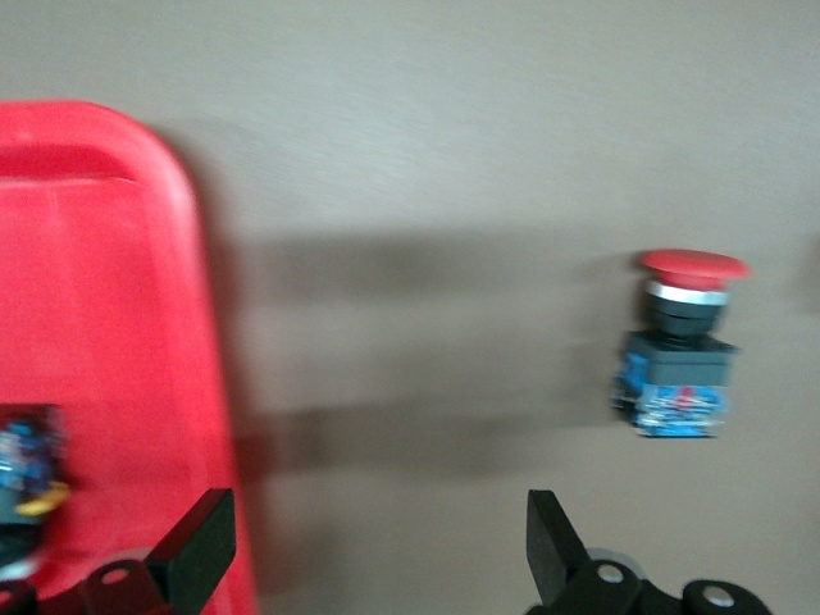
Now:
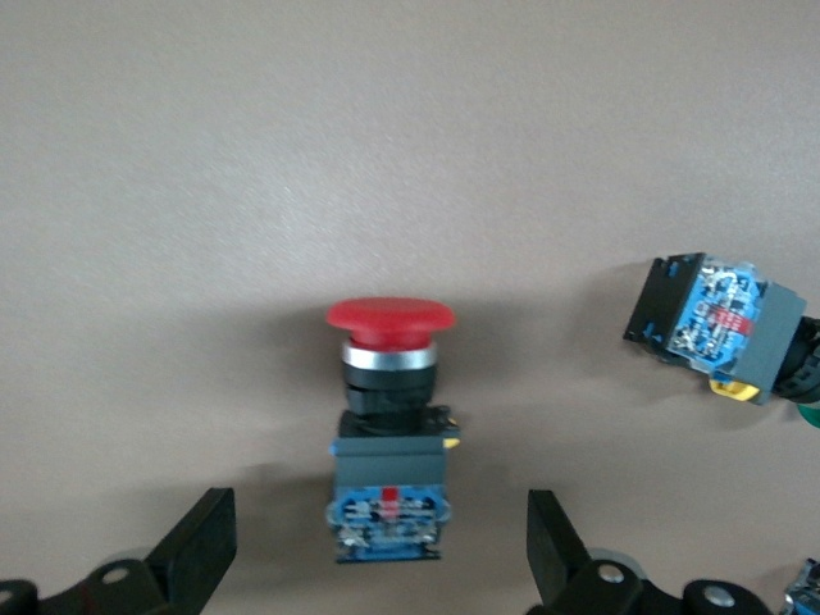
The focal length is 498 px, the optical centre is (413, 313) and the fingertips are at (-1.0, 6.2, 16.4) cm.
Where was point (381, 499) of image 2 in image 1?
[678, 395]
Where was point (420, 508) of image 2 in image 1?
[706, 402]
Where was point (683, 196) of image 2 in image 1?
out of view
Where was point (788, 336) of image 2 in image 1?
out of view
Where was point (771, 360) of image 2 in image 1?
out of view
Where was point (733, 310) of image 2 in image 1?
out of view
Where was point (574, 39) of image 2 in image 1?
out of view
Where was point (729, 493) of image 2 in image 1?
out of view
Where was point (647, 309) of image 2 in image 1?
out of view
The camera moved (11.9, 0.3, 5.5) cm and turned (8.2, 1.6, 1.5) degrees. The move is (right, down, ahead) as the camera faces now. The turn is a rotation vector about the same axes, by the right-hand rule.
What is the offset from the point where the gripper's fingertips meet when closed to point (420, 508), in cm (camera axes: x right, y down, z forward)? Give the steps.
In image 1: (706, 402)
Lens distortion: small
With the camera's turn undone = (706, 402) rotated by (-8.2, -1.6, -1.5) degrees = (701, 468)
Disparity in x = 701 - 420 = 281 px
Pixels from centre = 701 - 413 = 288 px
Depth = (focal length * move right - pixels from centre * move ahead) / disparity = (498 * 11.9 - 288 * 5.5) / 281 = (5926.2 - 1584) / 281 = 4342.2 / 281 = 15.5 cm
Right of the camera = (x - centre x) * depth / focal length = (420 - 413) * 15.5 / 498 = 0.2 cm
Down from the camera = (y - centre y) * depth / focal length = (508 - 313) * 15.5 / 498 = 6.1 cm
Offset = (right, down, depth) - fingertips = (0.2, 6.1, 15.5) - (-1.0, 6.2, 16.4) = (1.2, -0.1, -0.9) cm
Between the fingers? yes
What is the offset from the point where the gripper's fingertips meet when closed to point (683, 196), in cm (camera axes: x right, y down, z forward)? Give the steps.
In image 1: out of view, so can't triangulate
Estimated depth: about 17.7 cm
Right of the camera = (x - centre x) * depth / focal length = (683 - 413) * 17.7 / 498 = 9.6 cm
Down from the camera = (y - centre y) * depth / focal length = (196 - 313) * 17.7 / 498 = -4.2 cm
Offset = (right, down, depth) - fingertips = (9.6, -4.2, 17.7) - (-1.0, 6.2, 16.4) = (10.6, -10.4, 1.3) cm
Between the fingers? no
